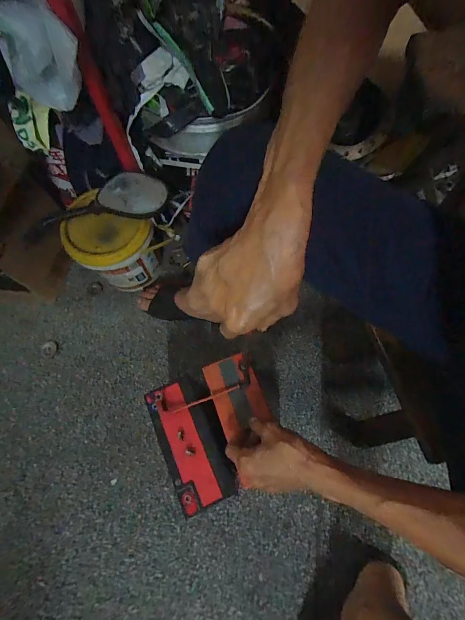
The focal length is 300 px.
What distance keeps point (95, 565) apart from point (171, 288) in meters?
0.52

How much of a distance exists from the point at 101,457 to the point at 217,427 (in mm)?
284

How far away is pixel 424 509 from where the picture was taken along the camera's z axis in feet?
0.80

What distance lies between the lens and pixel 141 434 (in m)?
0.59

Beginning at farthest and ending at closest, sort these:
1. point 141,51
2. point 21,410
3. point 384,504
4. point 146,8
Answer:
point 21,410 > point 141,51 > point 146,8 > point 384,504

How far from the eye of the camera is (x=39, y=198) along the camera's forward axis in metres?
0.59

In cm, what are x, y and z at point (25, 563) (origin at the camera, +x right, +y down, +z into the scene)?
(-35.6, 43.7, 51.0)

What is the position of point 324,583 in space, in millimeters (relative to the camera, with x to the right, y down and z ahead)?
(151, 450, 487)

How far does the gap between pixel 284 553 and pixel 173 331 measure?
1.499 feet

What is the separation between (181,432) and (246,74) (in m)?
0.58

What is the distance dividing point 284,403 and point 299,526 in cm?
20.9

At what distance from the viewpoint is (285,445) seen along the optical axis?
1.084ft

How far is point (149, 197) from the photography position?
0.55 metres

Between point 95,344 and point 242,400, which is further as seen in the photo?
point 95,344

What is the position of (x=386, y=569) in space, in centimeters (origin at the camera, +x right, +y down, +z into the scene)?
(23.2, 39.2, 44.7)

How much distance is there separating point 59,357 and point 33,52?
52.7cm

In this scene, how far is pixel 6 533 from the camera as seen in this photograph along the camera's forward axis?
52.7 centimetres

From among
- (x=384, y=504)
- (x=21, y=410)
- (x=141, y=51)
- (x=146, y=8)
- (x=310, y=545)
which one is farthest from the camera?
(x=21, y=410)

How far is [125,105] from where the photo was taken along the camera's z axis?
478 mm

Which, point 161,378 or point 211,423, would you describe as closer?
point 211,423

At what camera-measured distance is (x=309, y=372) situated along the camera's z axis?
62.1cm

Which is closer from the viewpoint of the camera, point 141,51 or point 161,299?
point 141,51

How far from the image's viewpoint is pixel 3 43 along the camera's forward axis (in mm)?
355
